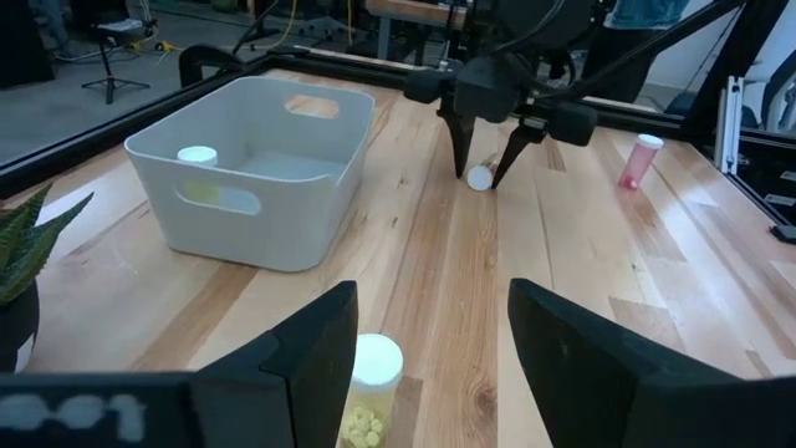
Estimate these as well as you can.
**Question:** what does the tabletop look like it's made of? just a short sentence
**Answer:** it looks like it's made of wood planks.

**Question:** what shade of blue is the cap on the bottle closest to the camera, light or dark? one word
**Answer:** white

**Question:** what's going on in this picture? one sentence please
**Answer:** a robot's gripper is over a wooden table with a few white-capped bottles, a plastic bin and another robot gripper reaching down to a bottle farther back.

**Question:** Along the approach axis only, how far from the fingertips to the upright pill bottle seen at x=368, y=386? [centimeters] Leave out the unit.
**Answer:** 4.4

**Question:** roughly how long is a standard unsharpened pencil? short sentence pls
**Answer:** a standard new pencil is about 19 cm (7.5 inches) long.

